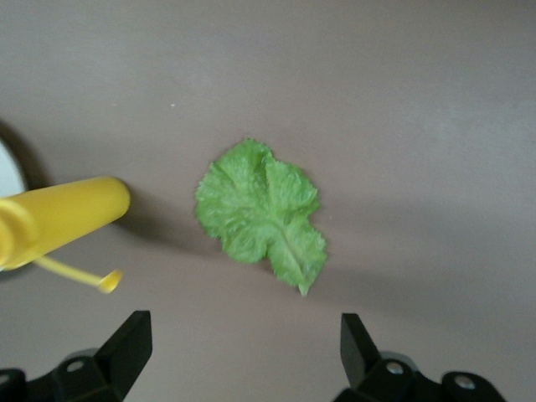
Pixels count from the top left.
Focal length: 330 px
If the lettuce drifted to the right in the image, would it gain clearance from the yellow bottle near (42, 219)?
Yes
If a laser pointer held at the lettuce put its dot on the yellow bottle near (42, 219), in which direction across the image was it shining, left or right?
Left
